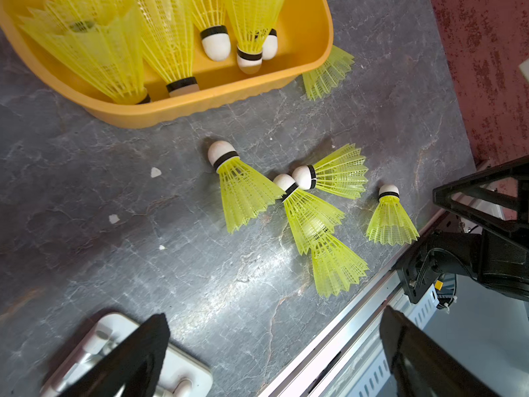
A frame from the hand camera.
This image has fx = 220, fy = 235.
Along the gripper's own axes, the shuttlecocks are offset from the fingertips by 0.03 m to the left, 0.00 m up and 0.11 m forward.
